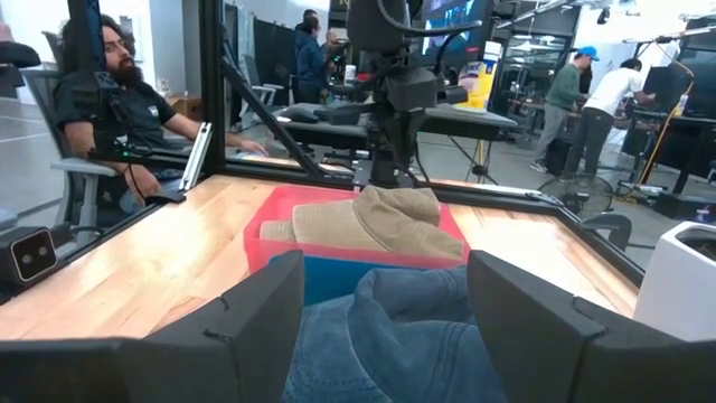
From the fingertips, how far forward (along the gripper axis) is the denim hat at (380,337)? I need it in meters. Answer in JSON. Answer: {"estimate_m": 0.094}
